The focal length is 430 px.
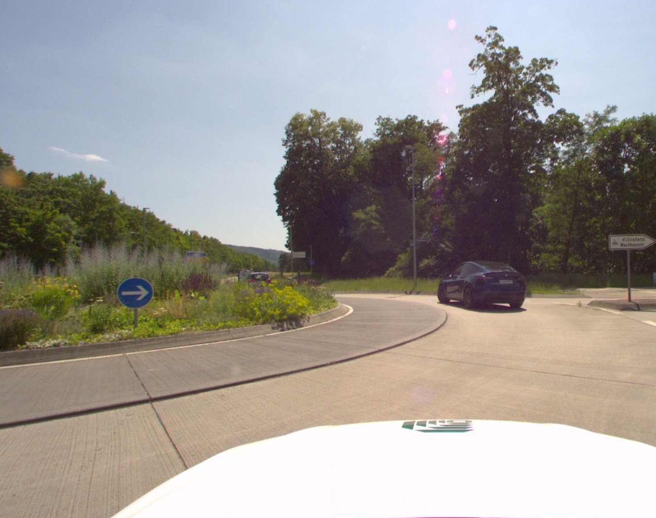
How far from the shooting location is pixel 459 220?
118 ft

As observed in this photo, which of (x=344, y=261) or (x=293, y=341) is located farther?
(x=344, y=261)

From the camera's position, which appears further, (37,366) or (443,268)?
(443,268)

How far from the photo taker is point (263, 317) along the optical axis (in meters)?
10.3

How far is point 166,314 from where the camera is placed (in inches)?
420

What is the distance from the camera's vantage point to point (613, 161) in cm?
2741

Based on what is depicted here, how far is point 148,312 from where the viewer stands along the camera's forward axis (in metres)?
11.0

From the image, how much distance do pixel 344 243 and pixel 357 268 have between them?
26.7ft

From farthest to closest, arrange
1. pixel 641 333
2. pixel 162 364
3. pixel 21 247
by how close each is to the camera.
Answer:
pixel 21 247 → pixel 641 333 → pixel 162 364

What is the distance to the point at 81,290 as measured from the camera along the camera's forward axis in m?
12.0

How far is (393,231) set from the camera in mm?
55602

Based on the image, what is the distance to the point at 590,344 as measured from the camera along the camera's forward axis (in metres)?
7.00

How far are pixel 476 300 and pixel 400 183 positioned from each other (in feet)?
146

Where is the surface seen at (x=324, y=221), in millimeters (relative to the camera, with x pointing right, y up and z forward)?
(87, 5104, 61437)

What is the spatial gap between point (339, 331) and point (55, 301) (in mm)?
5947

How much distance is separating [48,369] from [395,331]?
217 inches

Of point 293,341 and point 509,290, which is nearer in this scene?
point 293,341

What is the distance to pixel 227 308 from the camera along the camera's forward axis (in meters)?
10.5

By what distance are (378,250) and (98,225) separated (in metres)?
45.2

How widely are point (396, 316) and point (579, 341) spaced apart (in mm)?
4982

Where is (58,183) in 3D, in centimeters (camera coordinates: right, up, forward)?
(-3516, 1024, 6924)

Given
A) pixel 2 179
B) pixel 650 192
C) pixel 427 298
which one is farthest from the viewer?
pixel 2 179

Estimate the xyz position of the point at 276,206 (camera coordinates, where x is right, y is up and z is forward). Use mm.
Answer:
(-5875, 6628, 58336)
